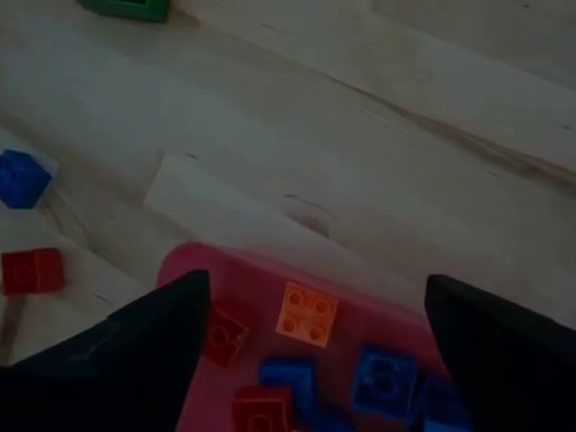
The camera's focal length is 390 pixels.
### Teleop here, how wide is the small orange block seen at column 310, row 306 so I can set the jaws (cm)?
About 3.1 cm.

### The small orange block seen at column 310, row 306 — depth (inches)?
It's 9.0 in away.

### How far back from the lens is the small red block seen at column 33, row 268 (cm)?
27.5 cm, roughly.

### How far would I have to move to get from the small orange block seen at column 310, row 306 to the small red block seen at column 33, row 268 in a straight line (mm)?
My estimate is 200 mm.

